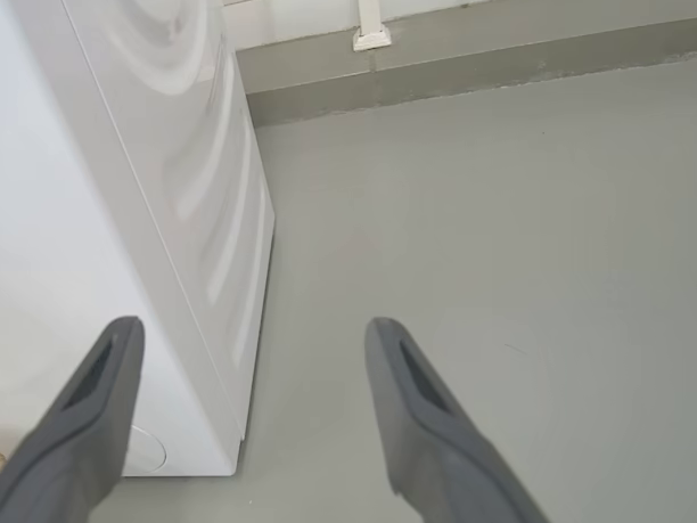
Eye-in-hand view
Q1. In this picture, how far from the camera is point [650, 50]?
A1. 96.5 cm or so.

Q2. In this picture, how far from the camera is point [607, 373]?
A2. 57.6 cm or so.

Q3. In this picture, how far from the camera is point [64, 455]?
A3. 6.7 cm or so.

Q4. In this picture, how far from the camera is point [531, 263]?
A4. 69.1 cm or so.

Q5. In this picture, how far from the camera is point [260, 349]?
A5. 63.9 cm or so.

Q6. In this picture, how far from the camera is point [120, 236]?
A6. 32.2 cm or so.

